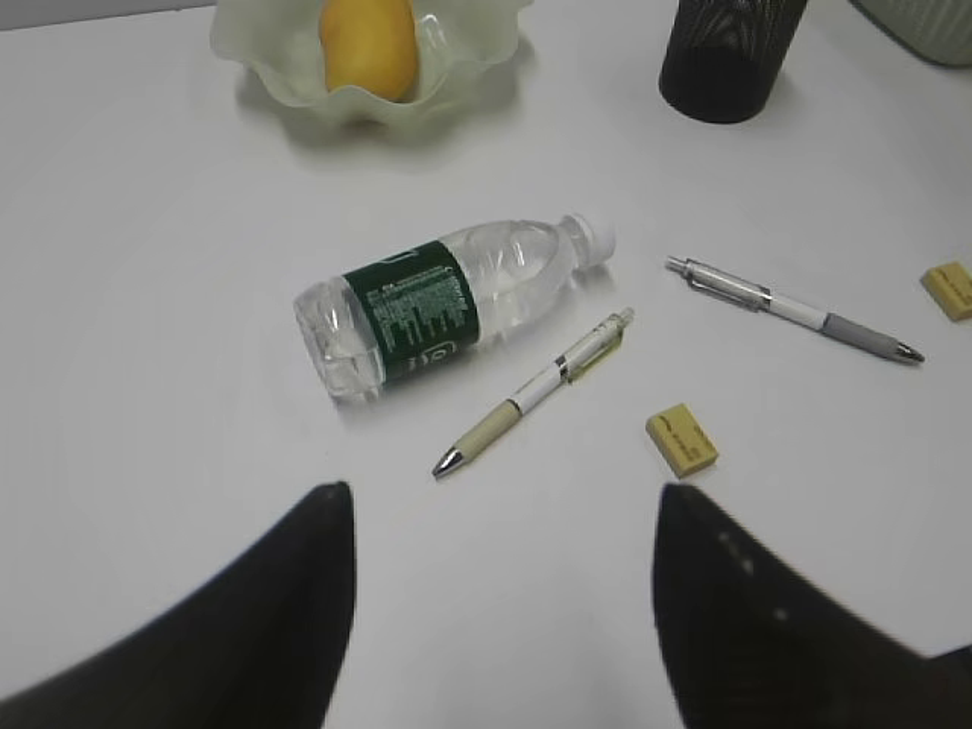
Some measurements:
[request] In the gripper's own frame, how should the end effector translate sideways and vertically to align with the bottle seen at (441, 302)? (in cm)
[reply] 2.7 cm to the left; 4.1 cm down
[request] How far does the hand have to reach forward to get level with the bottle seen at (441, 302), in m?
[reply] 0.249 m
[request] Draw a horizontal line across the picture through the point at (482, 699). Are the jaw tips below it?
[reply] no
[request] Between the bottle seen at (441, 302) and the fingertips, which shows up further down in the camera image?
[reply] the fingertips
